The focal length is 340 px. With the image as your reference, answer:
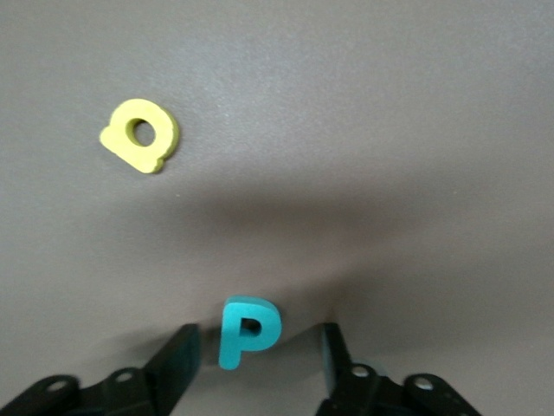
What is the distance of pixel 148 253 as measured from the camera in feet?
0.469

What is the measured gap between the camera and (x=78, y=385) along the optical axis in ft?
0.344

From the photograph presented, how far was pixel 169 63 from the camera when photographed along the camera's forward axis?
0.132 m

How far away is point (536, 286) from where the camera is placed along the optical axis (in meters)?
0.152

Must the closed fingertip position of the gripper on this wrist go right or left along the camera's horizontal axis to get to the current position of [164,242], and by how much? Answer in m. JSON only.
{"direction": "left", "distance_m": 0.039}

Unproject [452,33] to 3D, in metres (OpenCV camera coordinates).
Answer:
(0.070, -0.072, 0.135)

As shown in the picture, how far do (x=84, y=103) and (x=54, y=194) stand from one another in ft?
0.130

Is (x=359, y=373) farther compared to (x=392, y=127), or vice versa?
(x=392, y=127)

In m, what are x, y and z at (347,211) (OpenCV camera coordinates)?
(0.029, 0.000, 0.144)

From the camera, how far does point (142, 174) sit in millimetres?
138

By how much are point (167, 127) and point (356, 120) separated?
0.076 metres

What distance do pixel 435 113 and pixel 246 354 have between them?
13.4cm

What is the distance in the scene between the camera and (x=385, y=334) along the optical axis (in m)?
0.153

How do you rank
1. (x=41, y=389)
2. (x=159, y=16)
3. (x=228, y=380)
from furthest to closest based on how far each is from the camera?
(x=228, y=380)
(x=159, y=16)
(x=41, y=389)

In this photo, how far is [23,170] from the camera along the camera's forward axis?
13.6cm

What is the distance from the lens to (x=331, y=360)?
12.8 cm

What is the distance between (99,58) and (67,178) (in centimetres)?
5.0

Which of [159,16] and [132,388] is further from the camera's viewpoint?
[159,16]

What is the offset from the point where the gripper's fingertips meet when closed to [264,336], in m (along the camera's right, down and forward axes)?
(0.004, -0.009, -0.020)

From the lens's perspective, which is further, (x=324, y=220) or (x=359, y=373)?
(x=324, y=220)

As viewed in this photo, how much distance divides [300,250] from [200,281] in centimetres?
4.6

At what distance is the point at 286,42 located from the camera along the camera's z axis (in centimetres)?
13.3

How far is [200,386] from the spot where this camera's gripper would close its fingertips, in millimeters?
33

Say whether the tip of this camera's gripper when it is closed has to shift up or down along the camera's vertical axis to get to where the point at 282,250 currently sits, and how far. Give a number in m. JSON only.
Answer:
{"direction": "up", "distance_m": 0.046}

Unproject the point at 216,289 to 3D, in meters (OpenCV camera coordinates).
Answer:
(-0.027, 0.034, 0.146)

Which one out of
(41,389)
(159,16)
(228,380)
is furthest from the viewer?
(228,380)

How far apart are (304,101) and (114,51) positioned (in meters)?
0.077
